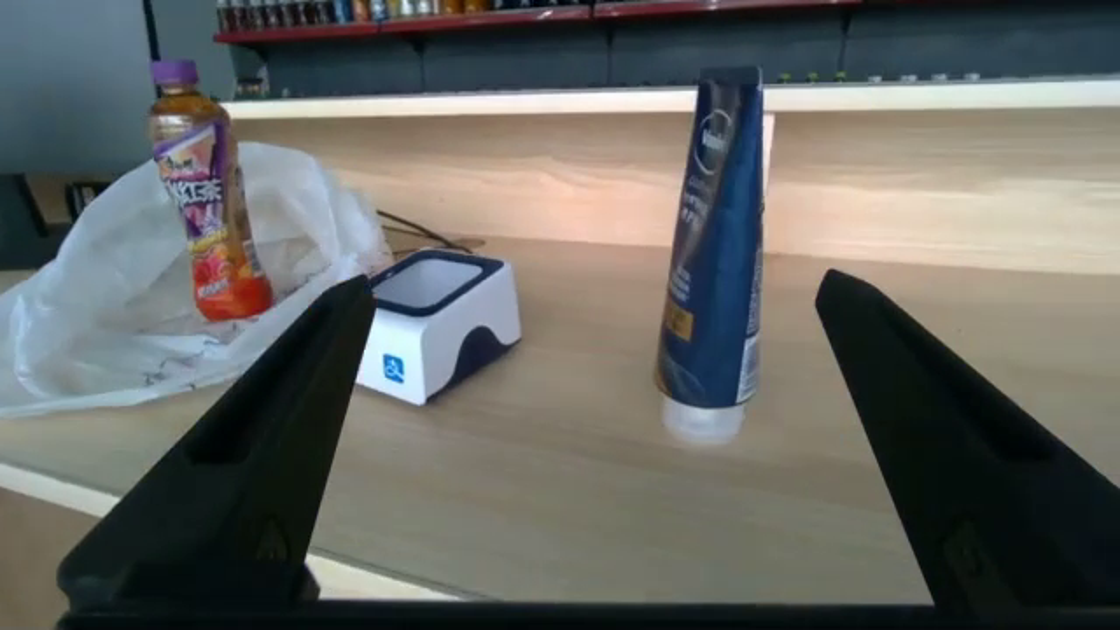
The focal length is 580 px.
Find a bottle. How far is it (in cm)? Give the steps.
Location: (188, 119)
Edge pixels: (174, 62), (235, 318)
Span in the image = √((235 − 174)² + (318 − 62)²) = 263 px
Actual span ≈ 21.6 cm
Depth = focal length × actual span ÷ span in the image = 580 × 21.6 ÷ 263 = 47.6 cm
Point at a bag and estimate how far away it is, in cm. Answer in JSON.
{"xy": [111, 343], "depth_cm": 46.5}
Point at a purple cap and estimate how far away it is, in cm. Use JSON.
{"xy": [177, 70], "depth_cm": 47.1}
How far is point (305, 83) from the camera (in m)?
2.323
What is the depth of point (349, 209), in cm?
56.8
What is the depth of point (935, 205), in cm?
54.3
